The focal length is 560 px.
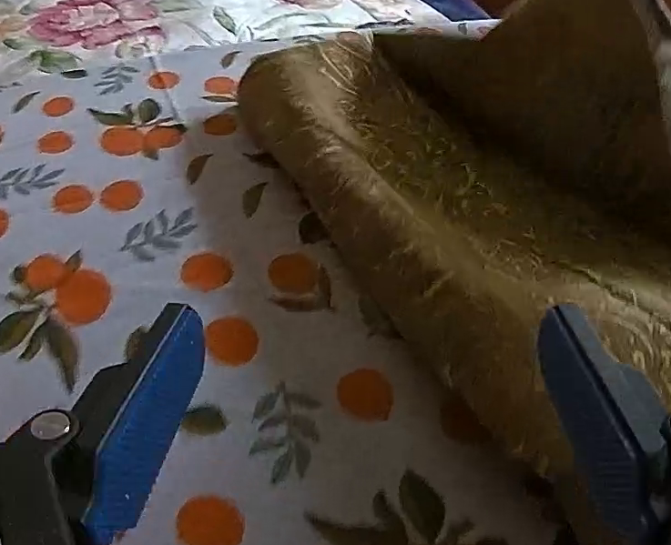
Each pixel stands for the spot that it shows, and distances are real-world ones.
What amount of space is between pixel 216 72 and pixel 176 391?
278 millimetres

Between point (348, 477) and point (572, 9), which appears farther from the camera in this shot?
point (572, 9)

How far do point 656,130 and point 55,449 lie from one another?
0.273 m

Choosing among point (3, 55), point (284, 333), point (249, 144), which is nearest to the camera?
point (284, 333)

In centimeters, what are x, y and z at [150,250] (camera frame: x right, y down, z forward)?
(-7.9, -0.8, 23.4)

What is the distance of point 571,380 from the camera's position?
0.313 feet

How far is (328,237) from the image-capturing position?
25.1 cm

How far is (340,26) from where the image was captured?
3.293ft

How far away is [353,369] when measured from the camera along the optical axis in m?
0.207

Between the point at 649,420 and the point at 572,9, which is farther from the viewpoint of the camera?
the point at 572,9

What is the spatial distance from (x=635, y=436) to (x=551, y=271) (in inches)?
5.94

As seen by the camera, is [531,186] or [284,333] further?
[531,186]

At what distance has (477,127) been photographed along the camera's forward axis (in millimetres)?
293

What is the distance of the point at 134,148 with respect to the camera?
10.89 inches

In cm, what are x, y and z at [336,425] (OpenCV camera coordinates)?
(0.0, 5.3, 19.2)

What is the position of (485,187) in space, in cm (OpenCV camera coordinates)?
(7.2, -3.9, 26.1)

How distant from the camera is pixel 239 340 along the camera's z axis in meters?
0.211

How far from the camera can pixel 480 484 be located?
181 mm

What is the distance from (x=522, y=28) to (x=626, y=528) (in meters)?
0.259

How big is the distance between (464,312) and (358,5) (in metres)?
1.066

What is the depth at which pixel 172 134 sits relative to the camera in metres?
0.288

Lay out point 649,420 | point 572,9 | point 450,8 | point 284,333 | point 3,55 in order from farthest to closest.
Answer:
point 450,8 → point 3,55 → point 572,9 → point 284,333 → point 649,420

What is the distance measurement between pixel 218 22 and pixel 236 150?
2.652ft
